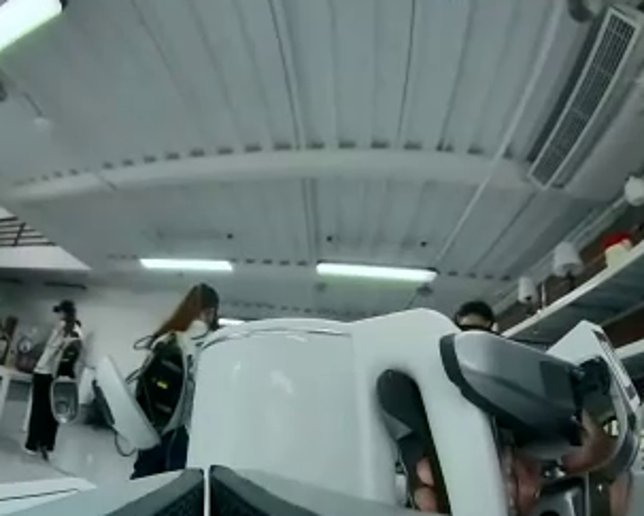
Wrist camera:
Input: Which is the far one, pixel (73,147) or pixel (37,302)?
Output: pixel (37,302)
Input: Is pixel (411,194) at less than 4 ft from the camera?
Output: no
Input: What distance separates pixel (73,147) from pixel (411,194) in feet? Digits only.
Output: 10.1
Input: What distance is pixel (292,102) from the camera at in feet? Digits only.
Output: 7.2
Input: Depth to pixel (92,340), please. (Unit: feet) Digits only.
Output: 12.9
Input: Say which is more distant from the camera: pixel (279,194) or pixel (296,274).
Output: pixel (296,274)
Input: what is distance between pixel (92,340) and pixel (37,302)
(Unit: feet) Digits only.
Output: 4.8
